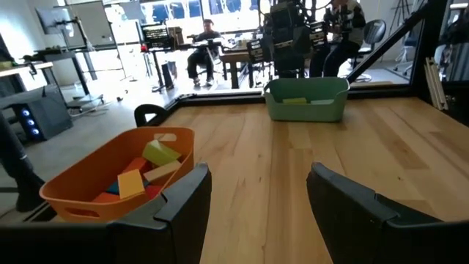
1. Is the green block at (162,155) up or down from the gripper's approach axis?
Go down.
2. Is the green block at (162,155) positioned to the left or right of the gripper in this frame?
My answer: left.
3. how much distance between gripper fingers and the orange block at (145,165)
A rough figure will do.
It measures 332 millimeters.
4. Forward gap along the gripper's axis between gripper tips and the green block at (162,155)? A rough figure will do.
About 262 millimeters, forward only.
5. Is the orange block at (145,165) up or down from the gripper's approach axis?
You'd move down.
